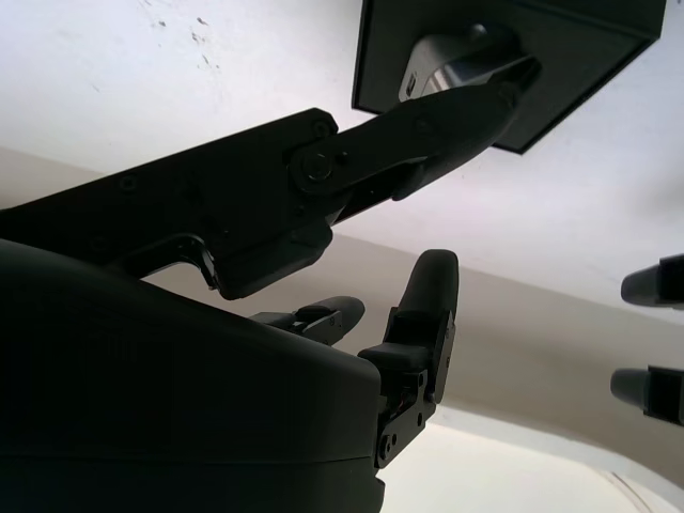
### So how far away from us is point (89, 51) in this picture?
I'd say 12.0 in.

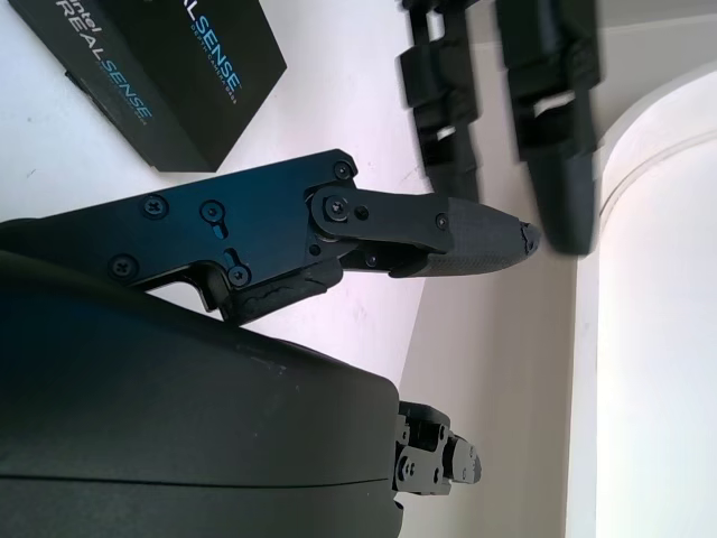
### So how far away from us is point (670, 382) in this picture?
I'd say 28.4 in.

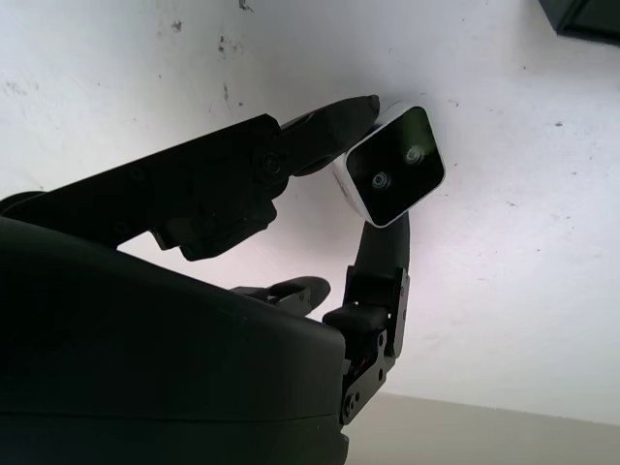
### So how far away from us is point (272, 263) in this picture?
I'd say 12.3 in.

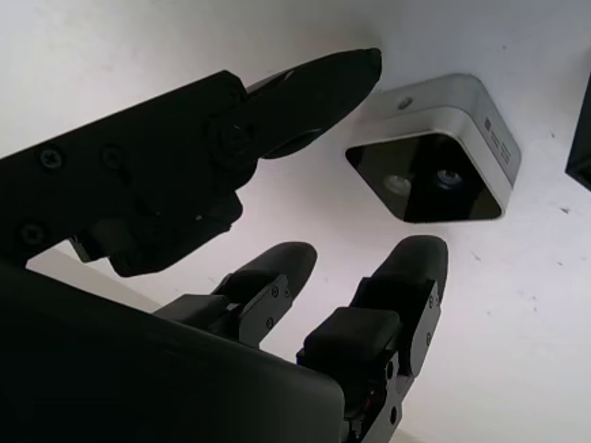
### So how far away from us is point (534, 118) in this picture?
I'd say 6.5 in.

